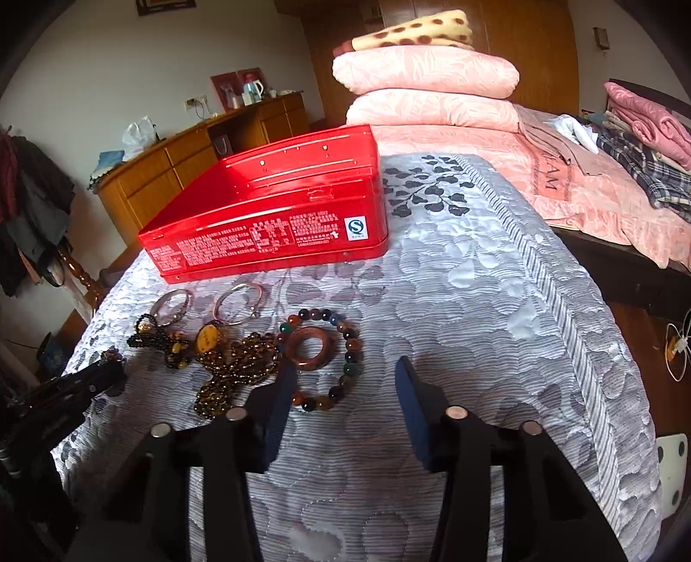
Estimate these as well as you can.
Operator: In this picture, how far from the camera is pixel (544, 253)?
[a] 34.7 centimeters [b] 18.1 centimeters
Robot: b
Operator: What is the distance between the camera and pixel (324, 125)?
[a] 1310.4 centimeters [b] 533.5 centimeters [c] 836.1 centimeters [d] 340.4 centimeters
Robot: d
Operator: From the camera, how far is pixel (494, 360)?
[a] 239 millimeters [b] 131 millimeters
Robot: b
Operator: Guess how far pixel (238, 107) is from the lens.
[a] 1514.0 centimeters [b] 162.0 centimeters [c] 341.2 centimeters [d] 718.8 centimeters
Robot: b
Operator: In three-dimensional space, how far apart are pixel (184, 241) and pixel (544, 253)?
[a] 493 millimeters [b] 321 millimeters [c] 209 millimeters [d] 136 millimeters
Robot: b
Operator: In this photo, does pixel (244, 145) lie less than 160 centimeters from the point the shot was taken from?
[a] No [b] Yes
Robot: a
